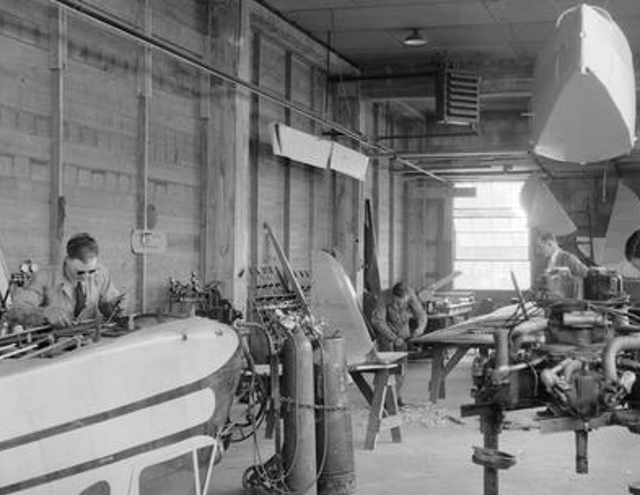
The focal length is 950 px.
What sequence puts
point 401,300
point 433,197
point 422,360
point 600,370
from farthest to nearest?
point 433,197, point 422,360, point 401,300, point 600,370

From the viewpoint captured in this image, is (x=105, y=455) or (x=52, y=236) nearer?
(x=105, y=455)

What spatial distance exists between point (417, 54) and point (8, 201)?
6794mm

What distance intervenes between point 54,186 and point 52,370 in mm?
2709

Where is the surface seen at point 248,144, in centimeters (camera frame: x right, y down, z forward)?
(-67, -97, 899)

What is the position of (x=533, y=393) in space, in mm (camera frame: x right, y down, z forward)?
(735, 501, 3219)

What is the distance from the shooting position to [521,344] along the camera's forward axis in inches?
133

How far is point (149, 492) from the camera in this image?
4379mm

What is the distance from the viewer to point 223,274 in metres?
8.54

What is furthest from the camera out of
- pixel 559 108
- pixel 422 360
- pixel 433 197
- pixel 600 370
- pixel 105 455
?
pixel 433 197

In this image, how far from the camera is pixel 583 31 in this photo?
5.25 m

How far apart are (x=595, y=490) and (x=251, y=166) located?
5.15 metres

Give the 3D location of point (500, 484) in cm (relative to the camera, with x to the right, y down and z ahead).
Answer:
(107, 140, 549)

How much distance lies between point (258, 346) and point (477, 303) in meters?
9.29

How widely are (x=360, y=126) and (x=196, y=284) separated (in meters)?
4.73

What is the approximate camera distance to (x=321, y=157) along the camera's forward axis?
10344 mm

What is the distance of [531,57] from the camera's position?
37.8 feet

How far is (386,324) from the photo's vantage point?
10067mm

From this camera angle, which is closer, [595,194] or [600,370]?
[600,370]

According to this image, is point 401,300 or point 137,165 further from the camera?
point 401,300

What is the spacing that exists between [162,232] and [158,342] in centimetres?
348

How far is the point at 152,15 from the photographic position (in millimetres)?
7778

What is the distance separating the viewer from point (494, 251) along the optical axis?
17.5m
